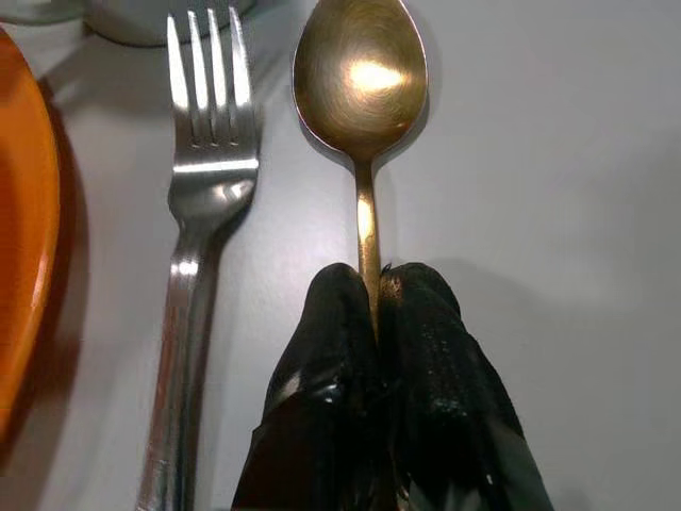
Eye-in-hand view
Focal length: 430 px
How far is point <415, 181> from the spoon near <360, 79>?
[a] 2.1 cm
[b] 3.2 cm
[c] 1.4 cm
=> b
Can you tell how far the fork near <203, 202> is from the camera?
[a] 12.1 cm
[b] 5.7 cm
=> a
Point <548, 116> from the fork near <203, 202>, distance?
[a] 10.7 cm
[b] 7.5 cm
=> a
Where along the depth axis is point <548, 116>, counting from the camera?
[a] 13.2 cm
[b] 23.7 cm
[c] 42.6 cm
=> a
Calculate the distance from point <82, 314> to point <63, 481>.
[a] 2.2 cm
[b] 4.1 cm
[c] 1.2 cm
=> b
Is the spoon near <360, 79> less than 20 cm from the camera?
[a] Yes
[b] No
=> a
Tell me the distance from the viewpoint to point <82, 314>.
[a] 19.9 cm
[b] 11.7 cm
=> b
